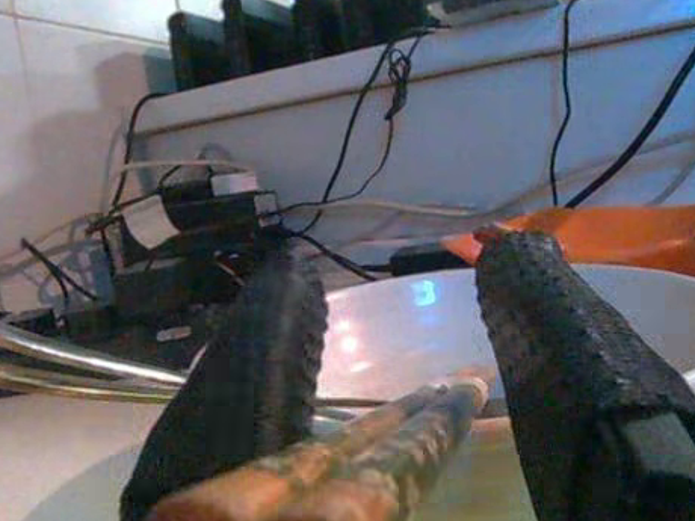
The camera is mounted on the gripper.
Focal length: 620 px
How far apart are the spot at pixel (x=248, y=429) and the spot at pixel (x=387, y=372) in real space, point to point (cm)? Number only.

19.8

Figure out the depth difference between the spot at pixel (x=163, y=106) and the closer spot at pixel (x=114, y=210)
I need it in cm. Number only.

12.4

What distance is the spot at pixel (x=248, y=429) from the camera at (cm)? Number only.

6.5

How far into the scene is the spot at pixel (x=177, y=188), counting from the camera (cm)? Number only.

64.5

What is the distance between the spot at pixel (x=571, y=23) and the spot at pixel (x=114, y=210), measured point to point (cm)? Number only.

46.9

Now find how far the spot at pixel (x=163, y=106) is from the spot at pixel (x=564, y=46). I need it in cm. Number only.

46.7

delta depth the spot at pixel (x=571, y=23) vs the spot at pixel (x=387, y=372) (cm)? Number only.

25.8

